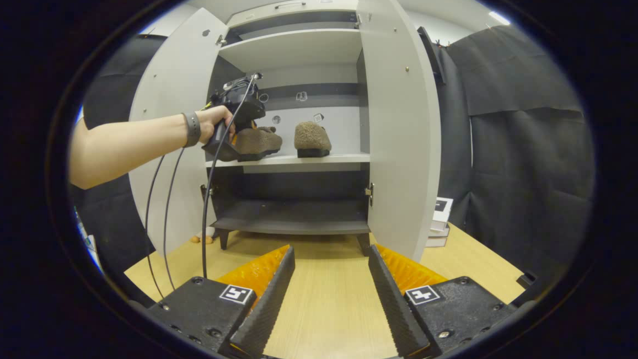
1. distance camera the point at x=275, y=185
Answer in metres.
0.694m
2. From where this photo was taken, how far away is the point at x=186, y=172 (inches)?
13.8in
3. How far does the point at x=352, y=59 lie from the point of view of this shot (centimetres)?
53.1cm
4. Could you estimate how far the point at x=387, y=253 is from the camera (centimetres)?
12.0cm
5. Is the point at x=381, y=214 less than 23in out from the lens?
Yes
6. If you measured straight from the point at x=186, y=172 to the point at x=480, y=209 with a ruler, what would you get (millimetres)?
1416mm
